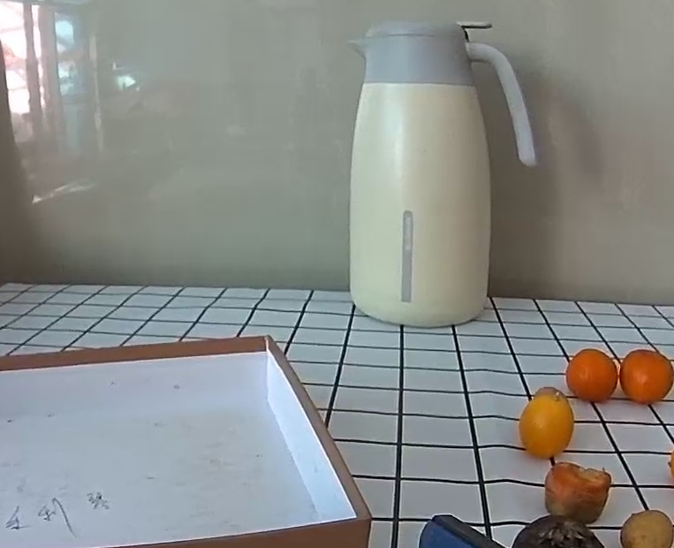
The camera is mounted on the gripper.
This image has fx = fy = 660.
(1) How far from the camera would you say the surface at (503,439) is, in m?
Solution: The surface at (503,439) sits about 0.403 m away.
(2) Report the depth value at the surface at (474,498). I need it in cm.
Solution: It's roughly 33.8 cm from the lens.
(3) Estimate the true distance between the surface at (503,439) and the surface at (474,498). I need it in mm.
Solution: I get 74 mm.
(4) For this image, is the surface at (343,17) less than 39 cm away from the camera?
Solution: No.
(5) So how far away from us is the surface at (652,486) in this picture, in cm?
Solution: That's 34.6 cm.
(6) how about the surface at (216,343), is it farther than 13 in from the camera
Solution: Yes.
